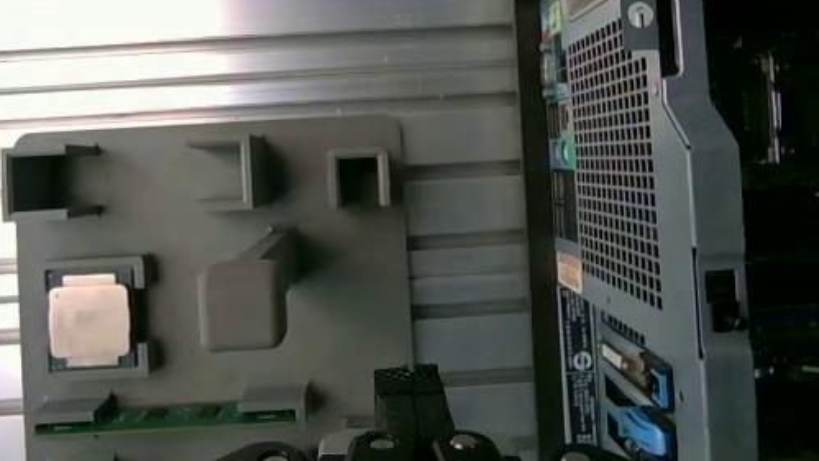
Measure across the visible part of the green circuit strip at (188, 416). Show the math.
True size ≈ 13.3 cm
Endpoints: (39, 425), (293, 410)
Apparent size = √((293 - 39)² + (425 - 410)²) = 254 px
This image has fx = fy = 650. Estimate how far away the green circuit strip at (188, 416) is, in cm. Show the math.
Distance = focal length × true size / apparent size = 650 × 13.3 / 254 = 34.0 cm
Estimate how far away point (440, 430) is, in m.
0.13
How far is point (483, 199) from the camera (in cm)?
37.5
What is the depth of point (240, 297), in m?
0.23
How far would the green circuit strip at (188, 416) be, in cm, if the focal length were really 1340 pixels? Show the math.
Distance = focal length × true size / apparent size = 1340 × 13.3 / 254 = 70.2 cm
